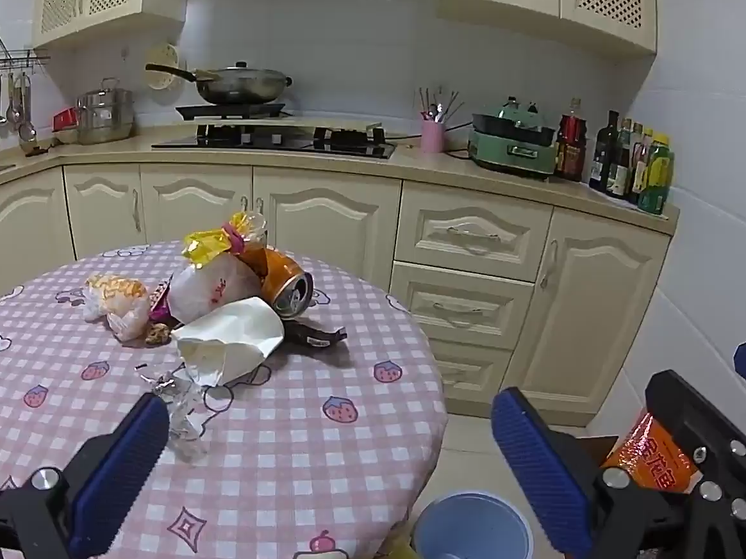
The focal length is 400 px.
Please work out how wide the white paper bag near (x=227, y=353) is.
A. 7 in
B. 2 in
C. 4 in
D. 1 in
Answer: C
